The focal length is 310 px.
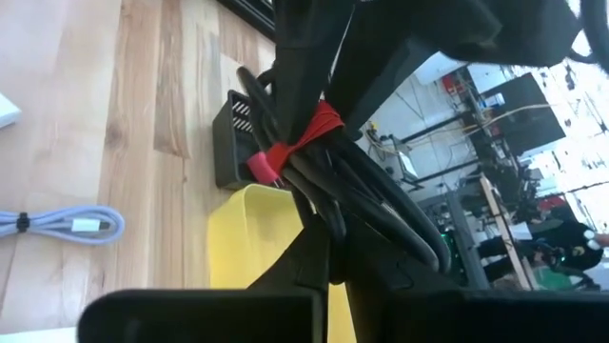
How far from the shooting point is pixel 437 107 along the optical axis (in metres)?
3.529

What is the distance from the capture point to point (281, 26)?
0.113 metres

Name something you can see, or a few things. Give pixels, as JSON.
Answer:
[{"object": "red tie", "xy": [324, 119]}]

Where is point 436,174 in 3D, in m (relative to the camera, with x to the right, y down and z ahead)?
(1.401, 0.019, 3.294)

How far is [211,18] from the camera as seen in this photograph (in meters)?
0.457

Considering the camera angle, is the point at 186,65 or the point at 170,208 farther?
the point at 186,65

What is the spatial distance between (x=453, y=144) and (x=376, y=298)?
3561 millimetres

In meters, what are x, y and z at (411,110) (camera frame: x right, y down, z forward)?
(1.286, -0.762, 3.730)

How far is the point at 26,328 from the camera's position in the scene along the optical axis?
0.633 feet

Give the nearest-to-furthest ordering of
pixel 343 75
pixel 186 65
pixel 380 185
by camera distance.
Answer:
pixel 380 185 < pixel 343 75 < pixel 186 65

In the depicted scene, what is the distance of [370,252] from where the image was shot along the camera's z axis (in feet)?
0.249

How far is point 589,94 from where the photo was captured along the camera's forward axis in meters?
2.754

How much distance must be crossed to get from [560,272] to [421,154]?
162.3 cm

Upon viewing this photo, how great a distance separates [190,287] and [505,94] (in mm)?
3381

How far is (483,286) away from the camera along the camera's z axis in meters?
2.537

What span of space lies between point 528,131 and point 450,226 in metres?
1.081

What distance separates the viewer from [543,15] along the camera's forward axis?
0.116 metres

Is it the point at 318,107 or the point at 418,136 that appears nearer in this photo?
the point at 318,107
